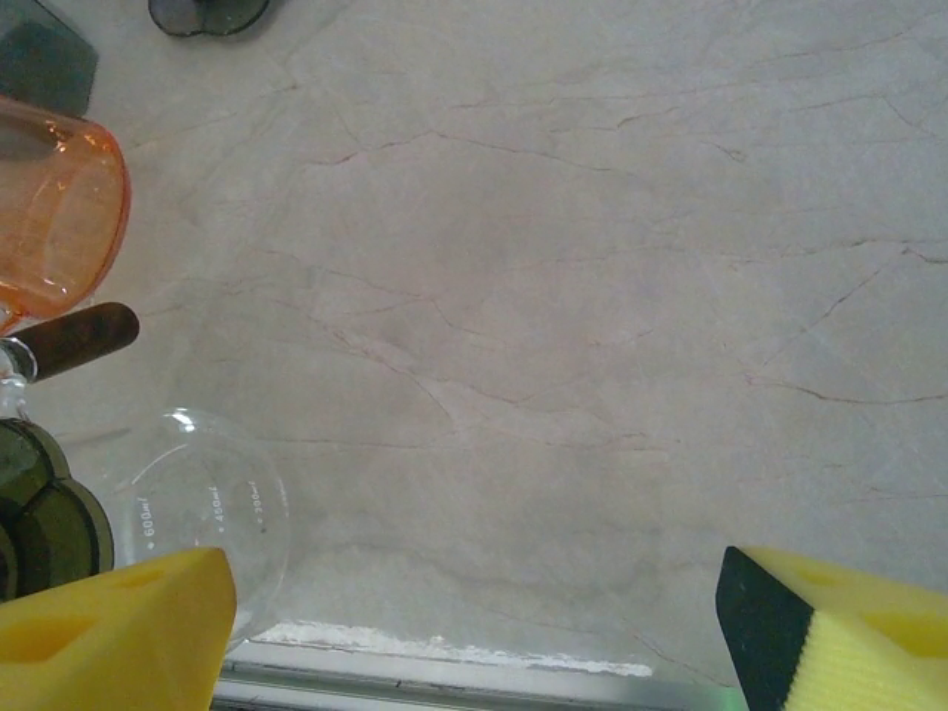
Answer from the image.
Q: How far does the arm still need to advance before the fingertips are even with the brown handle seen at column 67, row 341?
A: About 14.0 centimeters
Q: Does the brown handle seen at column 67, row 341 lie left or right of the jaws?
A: Left
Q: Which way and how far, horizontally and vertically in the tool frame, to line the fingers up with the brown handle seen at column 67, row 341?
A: 16.1 centimeters to the left, then 2.3 centimeters down
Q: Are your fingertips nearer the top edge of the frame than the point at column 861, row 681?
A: Yes
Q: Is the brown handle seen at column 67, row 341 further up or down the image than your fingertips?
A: Up
